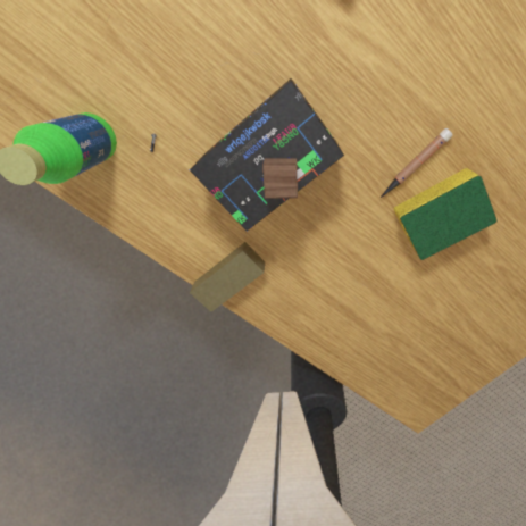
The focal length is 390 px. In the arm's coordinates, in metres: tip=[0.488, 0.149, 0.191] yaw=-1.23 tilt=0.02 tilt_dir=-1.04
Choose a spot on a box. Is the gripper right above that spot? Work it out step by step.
Box: pixel (264, 141)
Where the gripper would land: (288, 165)
Gap right in the picture ≈ -0.021 m
Gap up in the picture ≈ 0.017 m
Picture right, in the arm's axes = (cos(yaw), sin(yaw)) = (cos(-1.23), sin(-1.23)) = (0.334, -0.942)
Picture up, in the arm's axes = (-sin(yaw), cos(yaw)) = (0.942, 0.334)
Move = gap right * picture right + gap up * picture up = -0.021 * (0.334, -0.942) + 0.017 * (0.942, 0.334) = (0.009, 0.025) m
Goal = tip + move = (0.488, 0.149) + (0.009, 0.025) = (0.497, 0.174) m
Length of the move = sqrt(0.009^2 + 0.025^2) = 0.027 m
Lined up (within 0.02 m)? 0.027 >= 0.02, so no
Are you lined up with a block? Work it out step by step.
Block: pixel (280, 177)
Where the gripper would land: (288, 165)
Gap right in the picture ≈ -0.008 m
Gap up in the picture ≈ -0.010 m
Picture right, in the arm's axes = (cos(yaw), sin(yaw)) = (cos(-1.23), sin(-1.23)) = (0.334, -0.942)
Picture up, in the arm's axes = (-sin(yaw), cos(yaw)) = (0.942, 0.334)
Move = gap right * picture right + gap up * picture up = -0.008 * (0.334, -0.942) + (-0.010) * (0.942, 0.334) = (-0.012, 0.004) m
Goal = tip + move = (0.488, 0.149) + (-0.012, 0.004) = (0.476, 0.153) m
Length of the move = sqrt((-0.012)^2 + 0.004^2) = 0.013 m
Lined up (within 0.02 m)? 0.013 < 0.02, so yes
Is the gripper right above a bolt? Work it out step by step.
Bolt: pixel (152, 141)
Where the gripper would land: (288, 165)
Gap right in the picture ≈ -0.149 m
Gap up in the picture ≈ 0.010 m
Picture right, in the arm's axes = (cos(yaw), sin(yaw)) = (cos(-1.23), sin(-1.23)) = (0.334, -0.942)
Picture up, in the arm's axes = (-sin(yaw), cos(yaw)) = (0.942, 0.334)
Move = gap right * picture right + gap up * picture up = -0.149 * (0.334, -0.942) + 0.010 * (0.942, 0.334) = (-0.040, 0.144) m
Goal = tip + move = (0.488, 0.149) + (-0.040, 0.144) = (0.448, 0.293) m
Length of the move = sqrt((-0.040)^2 + 0.144^2) = 0.149 m
Lined up (within 0.02 m)? 0.149 >= 0.02, so no
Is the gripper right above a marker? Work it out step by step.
Marker: pixel (419, 159)
Where the gripper would land: (288, 165)
Gap right in the picture ≈ 0.149 m
Gap up in the picture ≈ -0.024 m
Picture right, in the arm's axes = (cos(yaw), sin(yaw)) = (cos(-1.23), sin(-1.23)) = (0.334, -0.942)
Picture up, in the arm's axes = (-sin(yaw), cos(yaw)) = (0.942, 0.334)
Move = gap right * picture right + gap up * picture up = 0.149 * (0.334, -0.942) + (-0.024) * (0.942, 0.334) = (0.027, -0.148) m
Goal = tip + move = (0.488, 0.149) + (0.027, -0.148) = (0.515, 0.001) m
Length of the move = sqrt(0.027^2 + (-0.148)^2) = 0.150 m
Lined up (within 0.02 m)? 0.150 >= 0.02, so no
